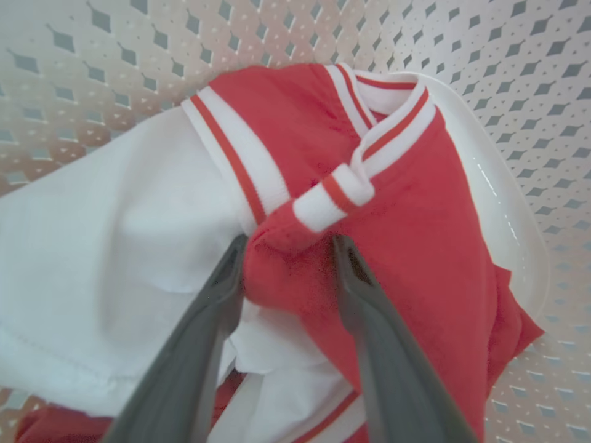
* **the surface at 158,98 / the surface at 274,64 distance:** 3 inches.
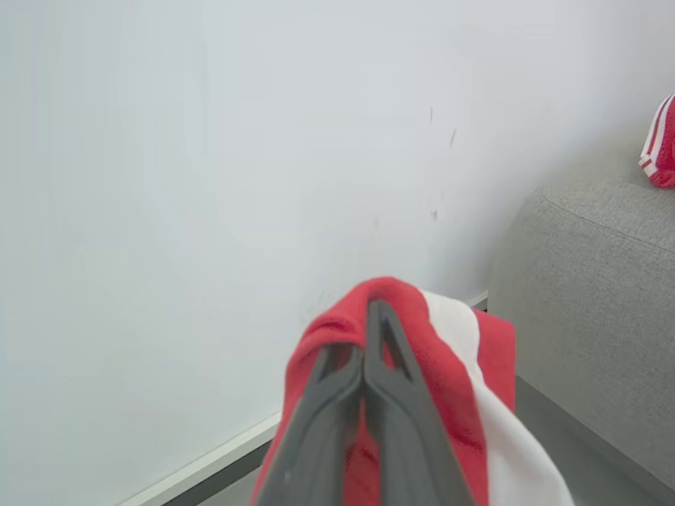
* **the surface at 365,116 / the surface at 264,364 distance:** 12 inches.
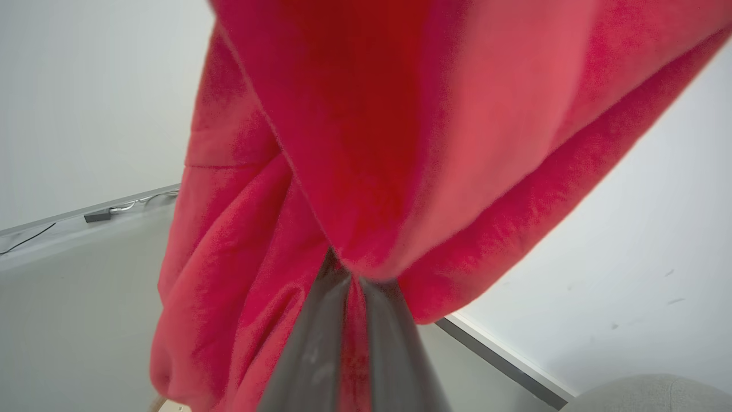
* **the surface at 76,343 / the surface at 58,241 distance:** 15 inches.
